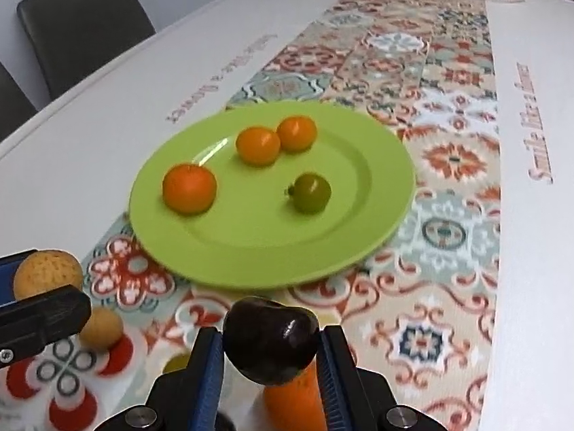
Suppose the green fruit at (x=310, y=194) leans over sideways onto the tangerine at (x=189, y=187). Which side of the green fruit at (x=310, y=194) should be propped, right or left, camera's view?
left

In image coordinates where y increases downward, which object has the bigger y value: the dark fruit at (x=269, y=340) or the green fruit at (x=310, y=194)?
the dark fruit

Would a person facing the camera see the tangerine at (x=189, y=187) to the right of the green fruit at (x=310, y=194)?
yes

